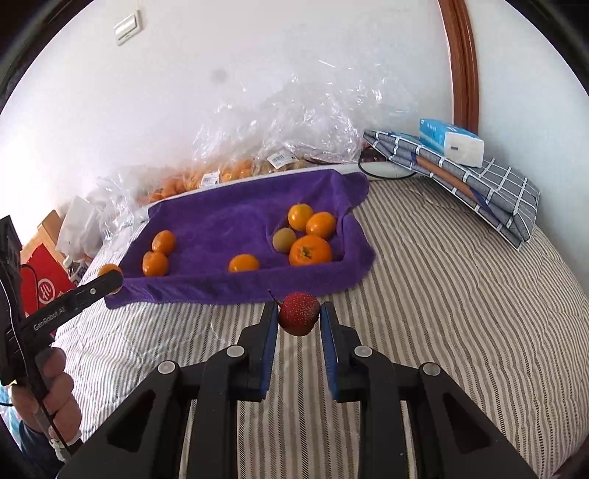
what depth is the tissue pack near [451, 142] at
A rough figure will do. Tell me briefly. Roughly 286mm.
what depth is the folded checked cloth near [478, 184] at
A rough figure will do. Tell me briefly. Roughly 218mm.
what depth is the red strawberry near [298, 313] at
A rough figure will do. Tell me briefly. Roughly 111mm.
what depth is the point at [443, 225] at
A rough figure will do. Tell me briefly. Roughly 256mm.
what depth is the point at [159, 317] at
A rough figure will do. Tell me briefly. Roughly 228mm.
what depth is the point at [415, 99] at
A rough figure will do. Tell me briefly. Roughly 407mm.
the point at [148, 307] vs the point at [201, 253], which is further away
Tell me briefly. I think the point at [201, 253].
